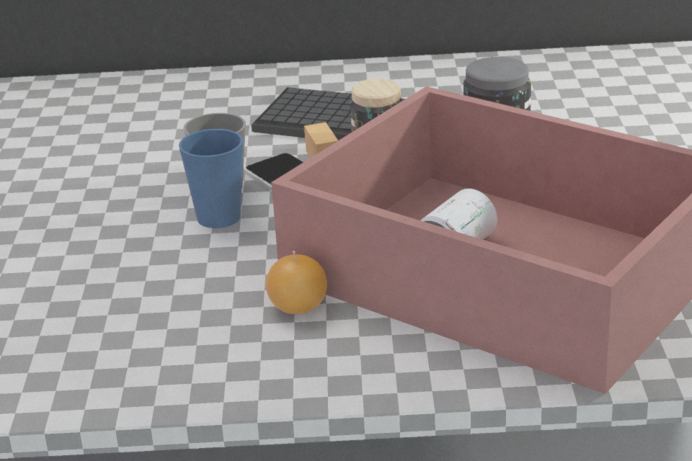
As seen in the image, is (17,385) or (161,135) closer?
(17,385)

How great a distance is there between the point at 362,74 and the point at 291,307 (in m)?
0.673

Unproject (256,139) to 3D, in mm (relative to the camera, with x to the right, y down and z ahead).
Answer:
(-120, -123, 1810)

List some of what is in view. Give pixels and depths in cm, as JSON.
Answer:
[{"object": "cup", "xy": [214, 175], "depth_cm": 155.4}]

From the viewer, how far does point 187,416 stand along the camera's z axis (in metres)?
1.276

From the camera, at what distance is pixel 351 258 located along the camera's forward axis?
1.408 m

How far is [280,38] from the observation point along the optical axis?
204.2 cm

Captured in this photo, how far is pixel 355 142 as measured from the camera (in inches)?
59.86

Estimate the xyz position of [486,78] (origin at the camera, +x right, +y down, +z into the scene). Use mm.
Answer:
(168, -182, 1609)

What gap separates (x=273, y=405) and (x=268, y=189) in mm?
453

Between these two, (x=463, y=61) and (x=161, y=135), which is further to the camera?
(x=463, y=61)

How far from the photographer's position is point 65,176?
68.50 inches

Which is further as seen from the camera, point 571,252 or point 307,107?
point 307,107

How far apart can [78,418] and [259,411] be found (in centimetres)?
17.4

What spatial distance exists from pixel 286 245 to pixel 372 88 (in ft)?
0.967

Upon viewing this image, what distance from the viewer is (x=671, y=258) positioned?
1327mm

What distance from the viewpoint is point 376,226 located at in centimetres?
136.5

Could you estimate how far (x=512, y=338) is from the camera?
1.317 metres
